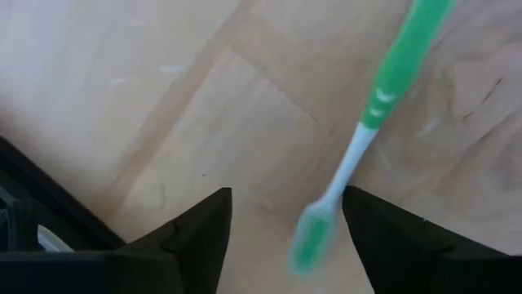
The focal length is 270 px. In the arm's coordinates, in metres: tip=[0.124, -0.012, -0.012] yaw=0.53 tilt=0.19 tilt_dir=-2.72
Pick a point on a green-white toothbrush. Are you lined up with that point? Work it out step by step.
Green-white toothbrush: at (383, 98)
Spot straight below the gripper: (291, 179)
Offset right in the picture ~ 0.037 m
Offset up in the picture ~ 0.039 m
Picture right, in the arm's axes = (cos(yaw), sin(yaw)) = (cos(0.53), sin(0.53)) = (0.863, 0.506)
Picture up, in the arm's axes = (-sin(yaw), cos(yaw)) = (-0.506, 0.863)
Move = offset right * picture right + offset up * picture up = 0.037 * (0.863, 0.506) + 0.039 * (-0.506, 0.863) = (0.012, 0.052) m
Target = tip + move = (0.124, -0.012) + (0.012, 0.052) = (0.136, 0.040) m
Length of the move = sqrt(0.012**2 + 0.052**2) = 0.053 m
Lined up (within 0.02 m)? 0.053 >= 0.02, so no
